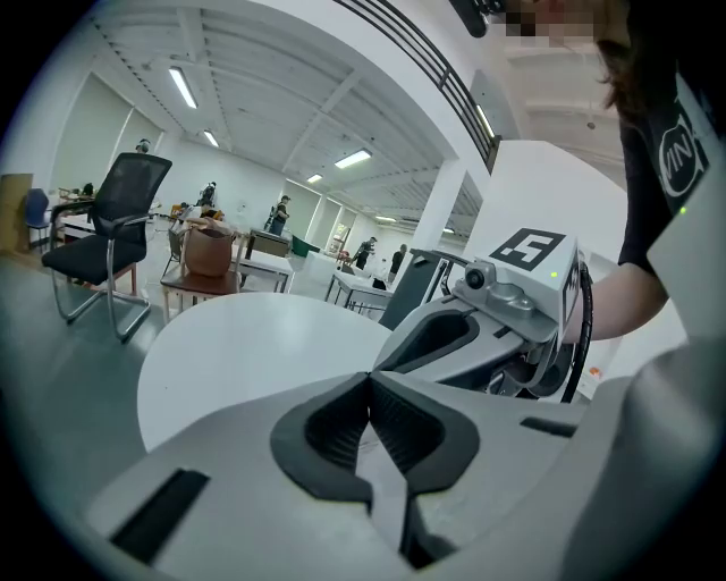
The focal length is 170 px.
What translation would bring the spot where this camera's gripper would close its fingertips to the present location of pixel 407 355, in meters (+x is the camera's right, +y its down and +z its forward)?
(0.026, 0.000, 0.019)

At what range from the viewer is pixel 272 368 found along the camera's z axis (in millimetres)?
206

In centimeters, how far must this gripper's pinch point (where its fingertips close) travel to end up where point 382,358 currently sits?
1.8

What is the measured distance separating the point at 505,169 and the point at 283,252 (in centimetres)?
437.8

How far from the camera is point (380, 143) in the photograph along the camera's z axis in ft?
7.920

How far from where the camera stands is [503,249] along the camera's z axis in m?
0.141

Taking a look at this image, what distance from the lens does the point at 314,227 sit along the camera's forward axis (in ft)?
15.922

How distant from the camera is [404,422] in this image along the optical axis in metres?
0.070

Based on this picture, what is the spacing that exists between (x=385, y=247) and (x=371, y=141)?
3062mm

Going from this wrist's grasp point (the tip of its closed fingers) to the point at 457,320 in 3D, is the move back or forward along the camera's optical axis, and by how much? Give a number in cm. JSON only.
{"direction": "forward", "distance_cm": 3.1}

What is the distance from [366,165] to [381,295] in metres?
3.195

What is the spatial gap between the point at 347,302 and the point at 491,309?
1.622 m

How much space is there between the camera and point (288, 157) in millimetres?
3754

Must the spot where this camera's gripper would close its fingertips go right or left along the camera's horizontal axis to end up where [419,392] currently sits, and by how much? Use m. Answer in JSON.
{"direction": "right", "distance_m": 0.019}

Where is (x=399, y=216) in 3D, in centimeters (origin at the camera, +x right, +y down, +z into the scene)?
(99.1, -206.7, 462.9)

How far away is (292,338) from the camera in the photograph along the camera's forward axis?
0.946ft

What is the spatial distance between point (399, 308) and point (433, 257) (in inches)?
20.85

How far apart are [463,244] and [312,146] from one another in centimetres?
464.7

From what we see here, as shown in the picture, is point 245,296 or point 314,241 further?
point 314,241

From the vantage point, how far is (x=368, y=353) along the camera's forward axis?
35.0 centimetres

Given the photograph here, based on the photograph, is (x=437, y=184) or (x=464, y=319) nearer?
(x=464, y=319)

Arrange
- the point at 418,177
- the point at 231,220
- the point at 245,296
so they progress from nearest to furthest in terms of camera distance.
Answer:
the point at 245,296, the point at 418,177, the point at 231,220

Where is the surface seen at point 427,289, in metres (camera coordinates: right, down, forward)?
(0.504, 0.013, 1.348)

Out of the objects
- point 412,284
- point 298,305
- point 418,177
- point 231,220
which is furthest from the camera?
point 231,220

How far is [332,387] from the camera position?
83 millimetres

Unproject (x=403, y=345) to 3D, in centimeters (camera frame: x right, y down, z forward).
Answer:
(3.1, 4.6, 13.2)

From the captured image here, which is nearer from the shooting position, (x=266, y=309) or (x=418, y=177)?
(x=266, y=309)
